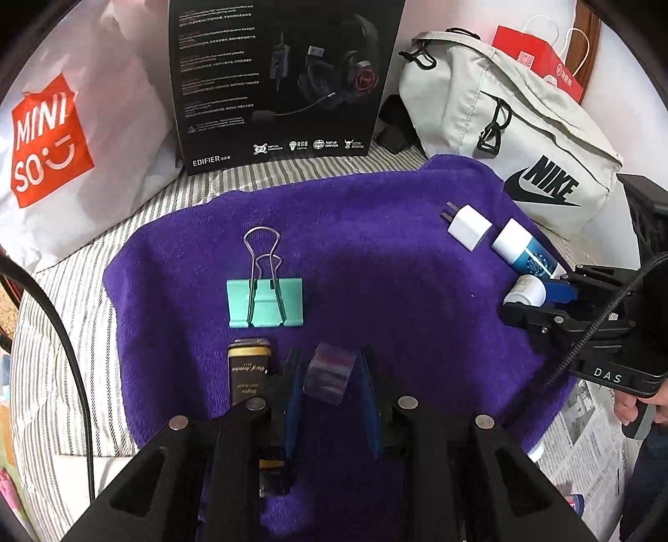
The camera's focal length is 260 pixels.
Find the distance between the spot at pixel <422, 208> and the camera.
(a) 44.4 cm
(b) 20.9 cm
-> b
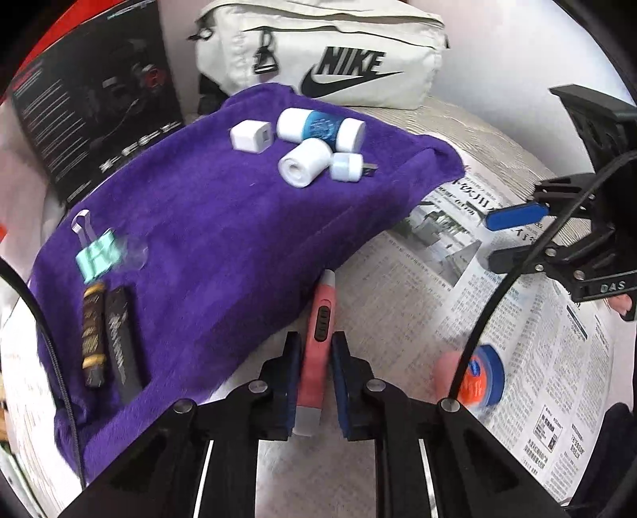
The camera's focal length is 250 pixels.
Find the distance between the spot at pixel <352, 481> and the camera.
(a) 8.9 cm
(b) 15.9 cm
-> a
